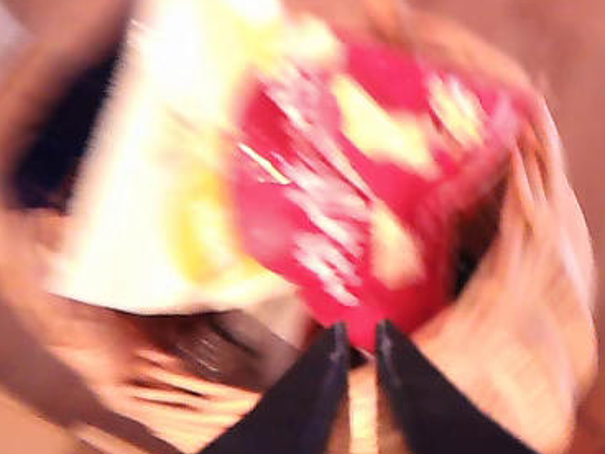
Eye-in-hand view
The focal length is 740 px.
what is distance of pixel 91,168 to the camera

23.0 cm

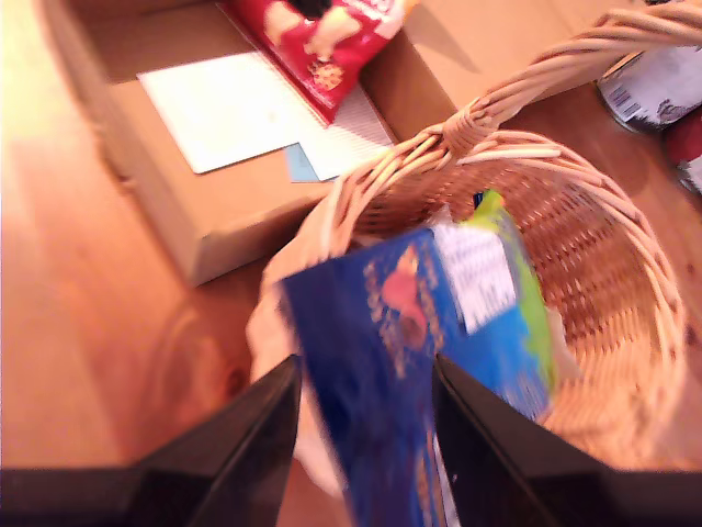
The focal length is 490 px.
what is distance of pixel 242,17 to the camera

36.4 cm

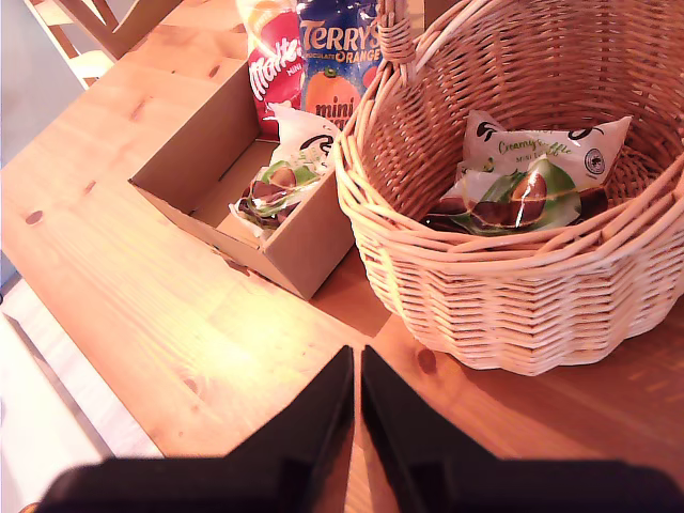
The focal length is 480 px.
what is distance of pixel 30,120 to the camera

170.0 cm

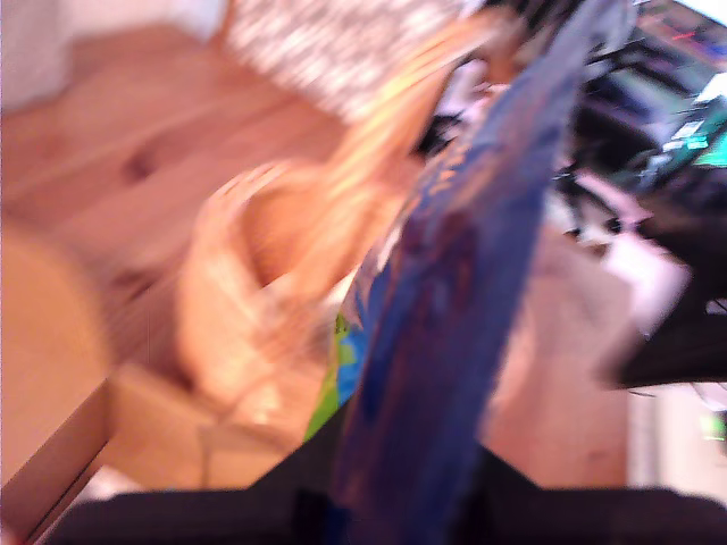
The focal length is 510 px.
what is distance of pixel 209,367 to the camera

27.8 cm

